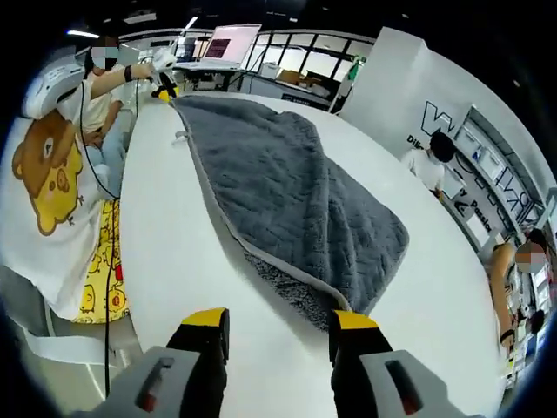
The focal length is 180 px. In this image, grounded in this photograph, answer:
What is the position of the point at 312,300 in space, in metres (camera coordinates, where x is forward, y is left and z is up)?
(0.156, -0.030, -0.070)

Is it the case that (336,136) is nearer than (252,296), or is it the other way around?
(252,296)

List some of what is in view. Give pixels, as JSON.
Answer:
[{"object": "white bear-print shirt", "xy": [43, 174]}, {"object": "laptop", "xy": [228, 43]}]

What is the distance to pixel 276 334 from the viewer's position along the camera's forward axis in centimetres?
13.4

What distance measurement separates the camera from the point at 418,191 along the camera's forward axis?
0.62 meters

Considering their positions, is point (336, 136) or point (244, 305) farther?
point (336, 136)

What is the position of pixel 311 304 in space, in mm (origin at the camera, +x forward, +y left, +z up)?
(153, -28, -72)

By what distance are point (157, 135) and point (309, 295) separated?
381 millimetres

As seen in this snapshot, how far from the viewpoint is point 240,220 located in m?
0.19

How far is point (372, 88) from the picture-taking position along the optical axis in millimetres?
2052

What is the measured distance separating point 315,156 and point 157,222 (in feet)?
0.95

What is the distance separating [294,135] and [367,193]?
0.22 m

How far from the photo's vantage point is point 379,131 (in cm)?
237.1

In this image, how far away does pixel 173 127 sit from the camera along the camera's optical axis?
30.8 centimetres

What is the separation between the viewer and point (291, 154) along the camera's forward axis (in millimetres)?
336

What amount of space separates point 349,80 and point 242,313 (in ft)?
9.75

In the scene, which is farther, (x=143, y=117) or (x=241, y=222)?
(x=143, y=117)

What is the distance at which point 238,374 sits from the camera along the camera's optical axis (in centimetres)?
10.1
